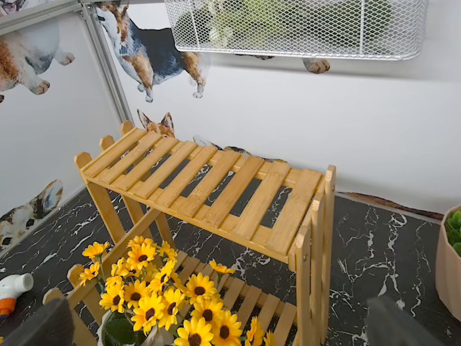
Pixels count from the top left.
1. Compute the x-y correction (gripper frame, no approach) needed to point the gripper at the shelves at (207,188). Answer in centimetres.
1.5 centimetres left; 9.7 centimetres down
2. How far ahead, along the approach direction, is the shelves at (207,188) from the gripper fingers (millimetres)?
around 200 millimetres
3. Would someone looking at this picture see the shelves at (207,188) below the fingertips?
no
